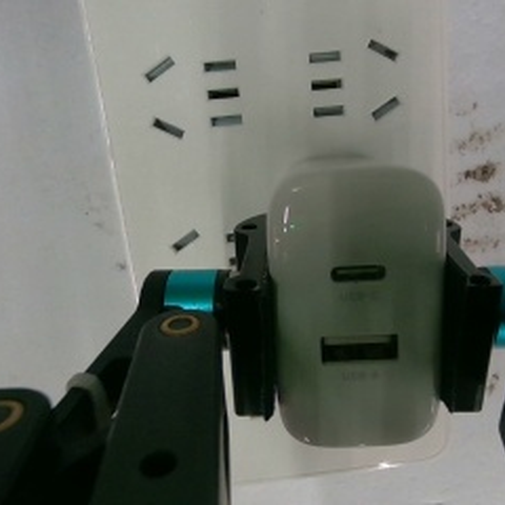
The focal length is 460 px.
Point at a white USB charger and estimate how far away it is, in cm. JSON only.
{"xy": [356, 301], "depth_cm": 8.6}
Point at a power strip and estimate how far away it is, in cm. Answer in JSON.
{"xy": [198, 127], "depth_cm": 11.2}
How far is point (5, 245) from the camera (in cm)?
14.4
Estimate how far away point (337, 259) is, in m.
0.085
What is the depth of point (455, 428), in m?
0.170
